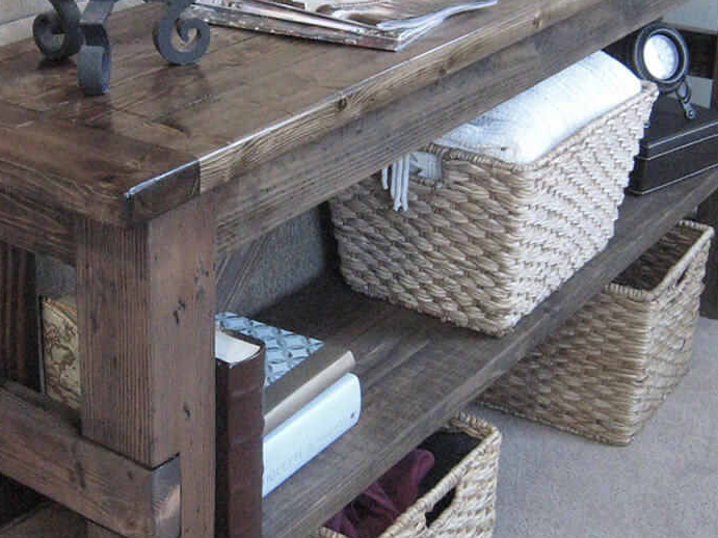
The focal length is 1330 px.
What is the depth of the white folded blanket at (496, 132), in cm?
169.2
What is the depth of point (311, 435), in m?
1.451
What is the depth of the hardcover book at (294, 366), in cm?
151.0
